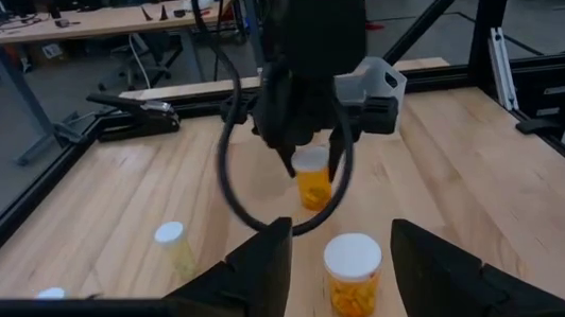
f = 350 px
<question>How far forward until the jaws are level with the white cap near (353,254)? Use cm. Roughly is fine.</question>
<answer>The white cap near (353,254) is 14 centimeters ahead.</answer>
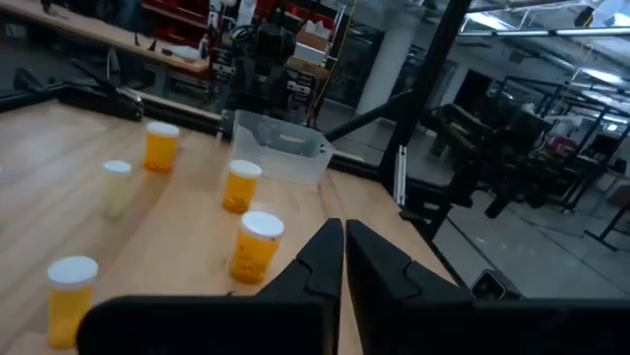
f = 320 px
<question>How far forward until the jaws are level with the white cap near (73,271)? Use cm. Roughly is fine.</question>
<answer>The white cap near (73,271) is 8 centimeters ahead.</answer>
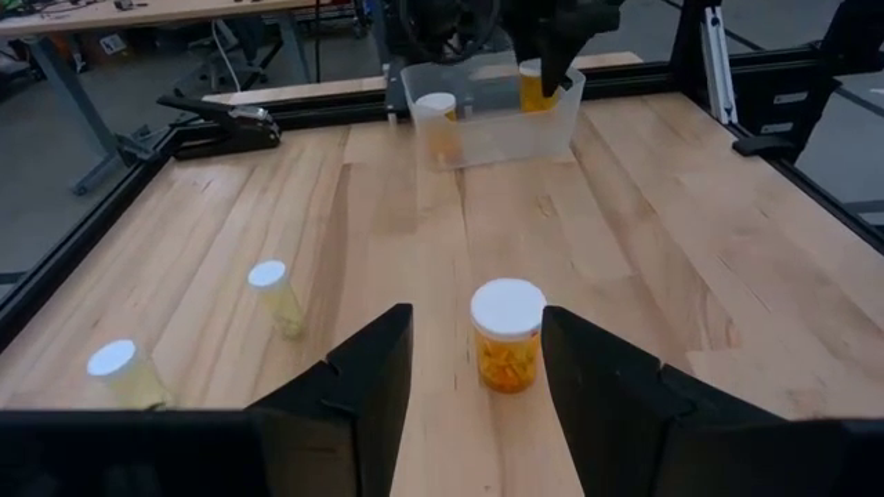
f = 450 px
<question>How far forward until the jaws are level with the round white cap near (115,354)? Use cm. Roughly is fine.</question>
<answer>The round white cap near (115,354) is 13 centimeters ahead.</answer>
